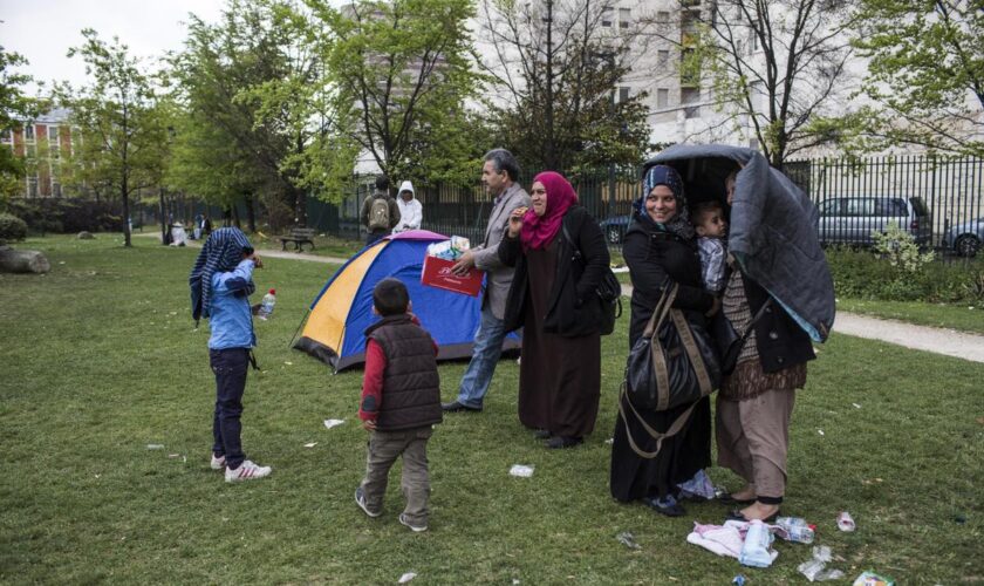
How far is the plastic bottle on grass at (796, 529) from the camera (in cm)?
381.8
